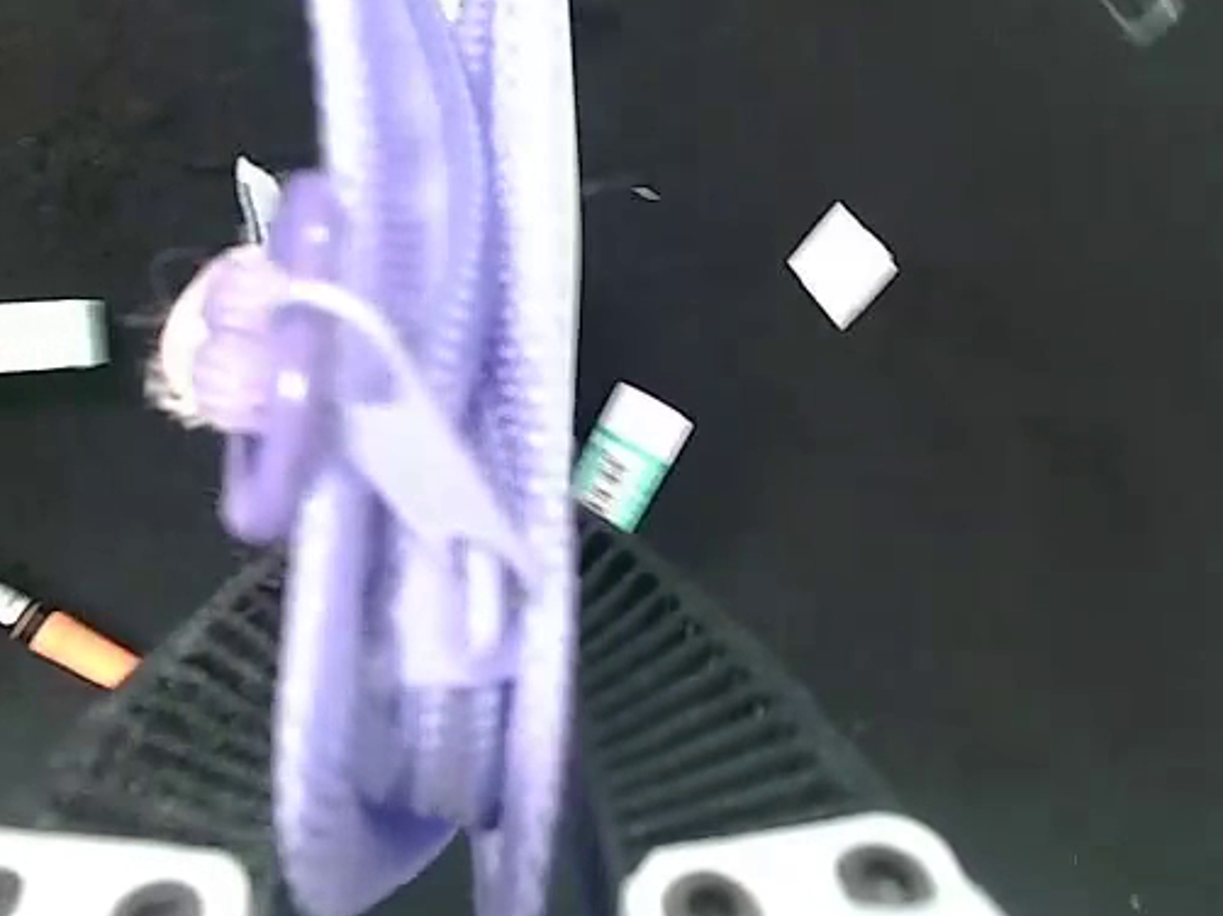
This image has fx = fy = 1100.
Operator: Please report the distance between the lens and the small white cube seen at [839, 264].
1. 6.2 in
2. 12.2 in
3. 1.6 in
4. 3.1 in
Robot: 2
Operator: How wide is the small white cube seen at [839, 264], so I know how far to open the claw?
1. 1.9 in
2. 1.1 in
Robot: 2
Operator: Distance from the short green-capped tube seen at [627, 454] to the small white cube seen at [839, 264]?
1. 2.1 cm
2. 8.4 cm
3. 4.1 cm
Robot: 2
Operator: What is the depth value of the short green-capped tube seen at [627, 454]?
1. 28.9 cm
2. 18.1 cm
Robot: 1
